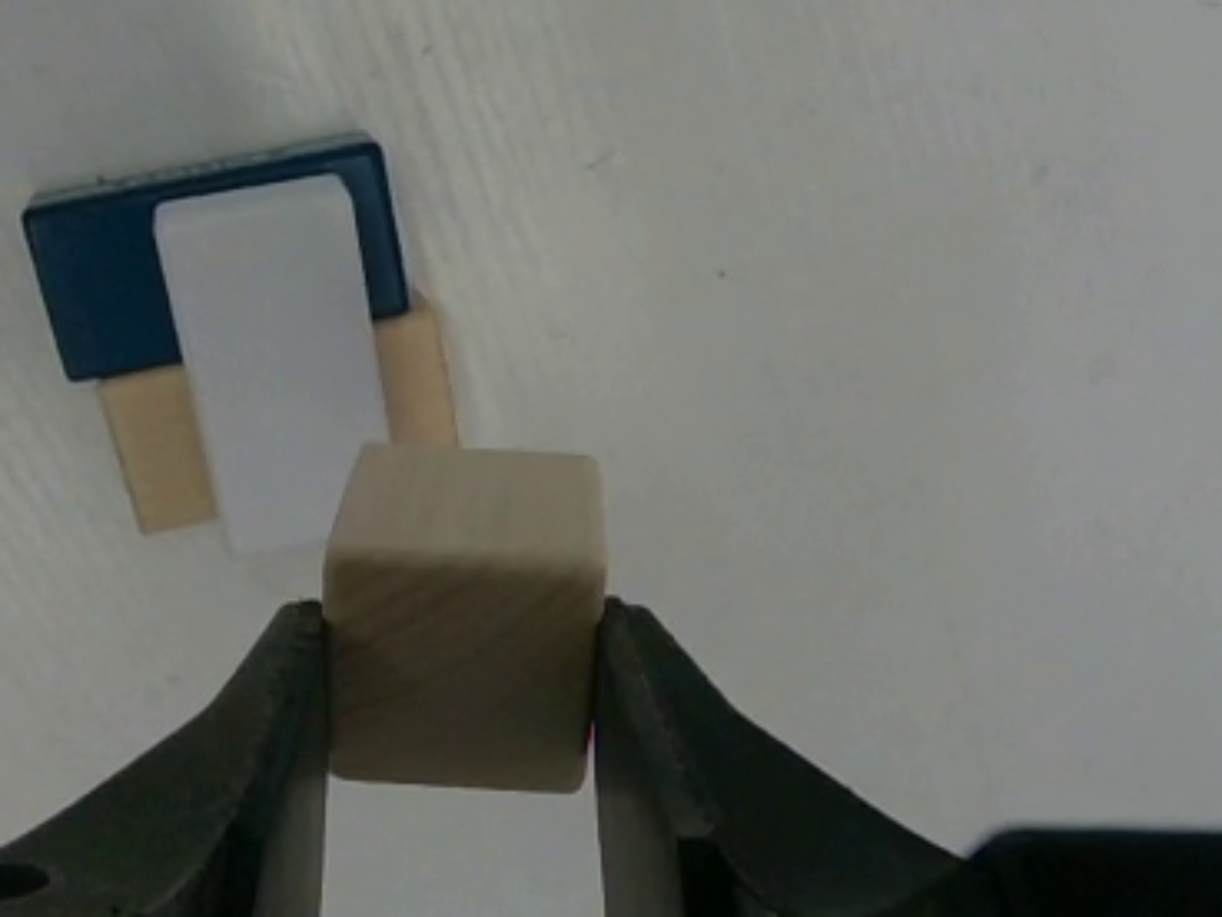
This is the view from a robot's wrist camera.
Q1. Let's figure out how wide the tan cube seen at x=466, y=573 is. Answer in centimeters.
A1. Probably around 3 cm.

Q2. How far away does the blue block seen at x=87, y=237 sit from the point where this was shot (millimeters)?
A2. 206 mm.

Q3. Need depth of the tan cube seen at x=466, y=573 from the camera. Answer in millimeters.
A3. That's 129 mm.

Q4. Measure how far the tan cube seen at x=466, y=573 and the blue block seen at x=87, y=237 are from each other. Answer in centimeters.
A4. Best guess: 11 cm.

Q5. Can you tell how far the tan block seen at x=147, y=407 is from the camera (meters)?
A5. That's 0.22 m.

